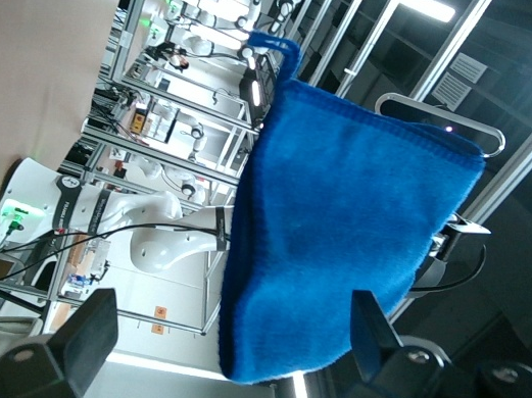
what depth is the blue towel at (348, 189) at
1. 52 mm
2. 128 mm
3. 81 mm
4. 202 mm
4
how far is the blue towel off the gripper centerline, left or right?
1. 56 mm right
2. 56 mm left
1
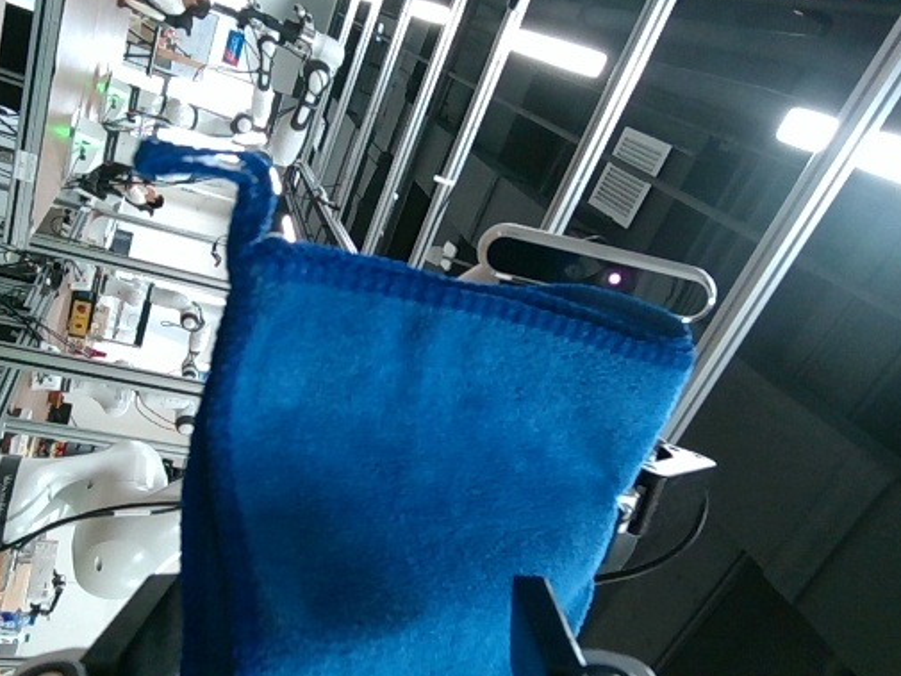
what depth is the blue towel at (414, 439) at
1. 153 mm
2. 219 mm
1
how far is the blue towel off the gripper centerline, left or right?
16 mm right
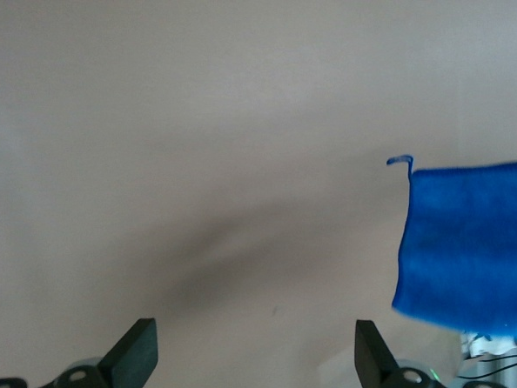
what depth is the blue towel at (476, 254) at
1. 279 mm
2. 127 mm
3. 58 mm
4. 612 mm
1
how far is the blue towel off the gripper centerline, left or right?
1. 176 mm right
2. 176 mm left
1
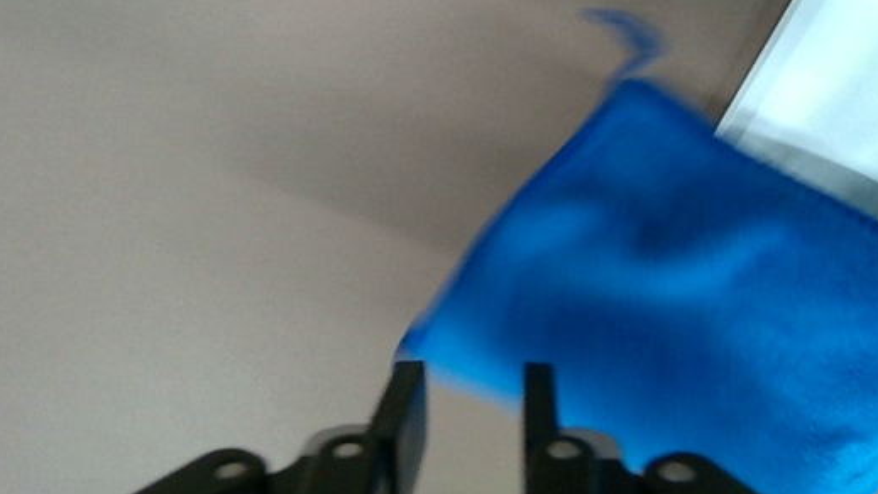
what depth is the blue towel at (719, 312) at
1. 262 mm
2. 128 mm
1
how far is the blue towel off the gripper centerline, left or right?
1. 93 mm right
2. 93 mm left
1
